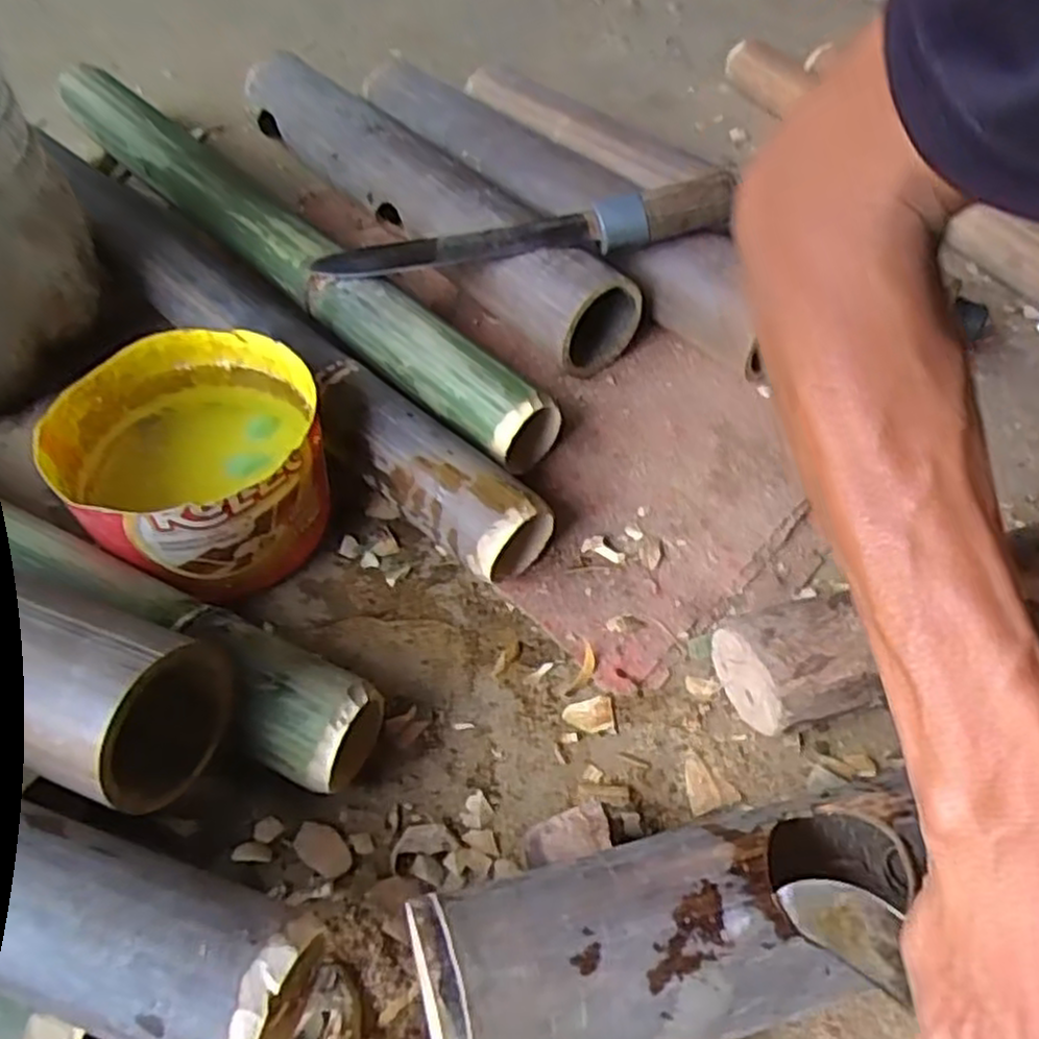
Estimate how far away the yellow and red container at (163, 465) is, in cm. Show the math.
Endpoints: (35, 465), (326, 465)
Actual span ≈ 18.5 cm
Span in pixels = 326 - 35 = 291 px
Focal length ≈ 790 px
Depth = focal length × actual span / span in pixels = 790 × 18.5 / 291 = 50.2 cm
